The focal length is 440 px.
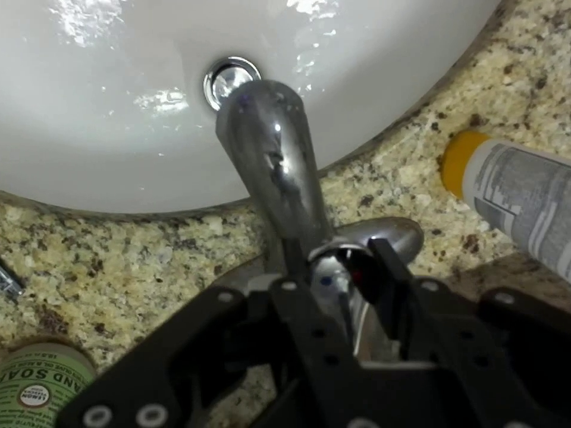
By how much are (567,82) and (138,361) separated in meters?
0.299

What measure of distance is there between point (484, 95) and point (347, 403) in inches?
9.83

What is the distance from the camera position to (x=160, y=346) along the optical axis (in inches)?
3.86

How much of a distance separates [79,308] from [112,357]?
0.048 metres

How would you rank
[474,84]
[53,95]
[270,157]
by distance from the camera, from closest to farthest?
[270,157]
[53,95]
[474,84]

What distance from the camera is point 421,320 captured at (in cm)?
11.8

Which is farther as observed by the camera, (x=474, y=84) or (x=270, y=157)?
(x=474, y=84)

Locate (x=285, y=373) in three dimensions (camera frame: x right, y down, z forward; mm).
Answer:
(0, 39, 106)

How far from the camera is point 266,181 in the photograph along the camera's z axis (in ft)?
0.648

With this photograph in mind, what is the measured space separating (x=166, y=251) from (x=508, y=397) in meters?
0.235

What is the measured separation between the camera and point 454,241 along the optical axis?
1.038 feet

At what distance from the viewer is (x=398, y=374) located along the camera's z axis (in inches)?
3.82

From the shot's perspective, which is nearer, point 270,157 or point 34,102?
point 270,157

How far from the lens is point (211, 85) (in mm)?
253

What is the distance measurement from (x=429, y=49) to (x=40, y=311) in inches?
11.85

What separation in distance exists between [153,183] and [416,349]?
8.02 inches

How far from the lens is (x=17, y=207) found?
0.843 ft

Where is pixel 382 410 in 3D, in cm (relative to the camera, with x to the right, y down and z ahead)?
(1.7, 3.4, 7.6)

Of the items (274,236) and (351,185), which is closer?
(274,236)

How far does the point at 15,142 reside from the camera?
0.820 feet

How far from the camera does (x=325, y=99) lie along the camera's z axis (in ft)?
0.881

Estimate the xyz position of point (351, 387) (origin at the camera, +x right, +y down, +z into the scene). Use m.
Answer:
(0.012, 0.032, 0.081)

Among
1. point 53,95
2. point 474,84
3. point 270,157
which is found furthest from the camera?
point 474,84
